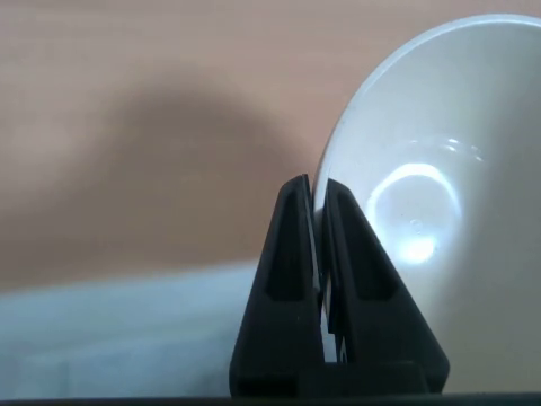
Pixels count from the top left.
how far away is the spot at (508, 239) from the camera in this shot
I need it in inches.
6.1

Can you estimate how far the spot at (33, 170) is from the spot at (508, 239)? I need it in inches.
9.2

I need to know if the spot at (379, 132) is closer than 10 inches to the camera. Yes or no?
Yes

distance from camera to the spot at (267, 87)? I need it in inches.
10.8

